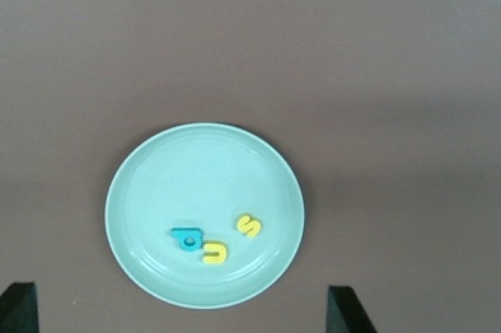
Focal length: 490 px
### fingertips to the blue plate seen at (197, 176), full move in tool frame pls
left by 0.8 centimetres, then down by 3.9 centimetres, then forward by 33.7 centimetres

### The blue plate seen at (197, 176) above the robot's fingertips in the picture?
yep

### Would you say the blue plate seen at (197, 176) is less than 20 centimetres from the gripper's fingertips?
nope

